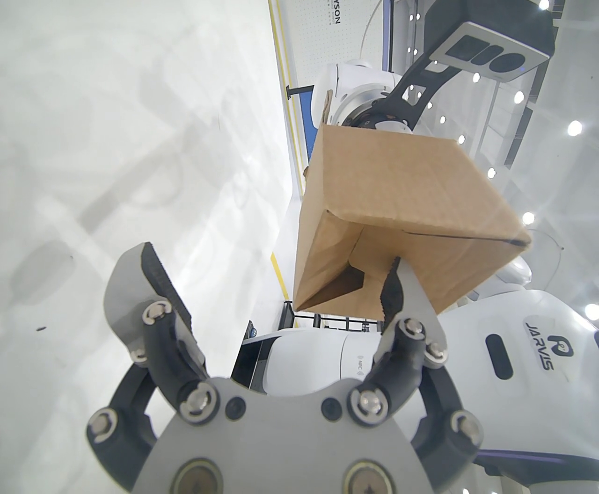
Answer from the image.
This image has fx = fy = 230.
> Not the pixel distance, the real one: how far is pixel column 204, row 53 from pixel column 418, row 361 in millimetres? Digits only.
350
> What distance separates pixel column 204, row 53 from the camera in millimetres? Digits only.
249
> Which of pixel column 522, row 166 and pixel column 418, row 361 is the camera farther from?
pixel column 522, row 166
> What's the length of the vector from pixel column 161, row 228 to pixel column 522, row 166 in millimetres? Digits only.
5331
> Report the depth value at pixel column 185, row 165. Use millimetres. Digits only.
233
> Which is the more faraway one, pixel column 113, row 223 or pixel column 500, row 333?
pixel column 500, row 333
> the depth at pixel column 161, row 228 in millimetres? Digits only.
203
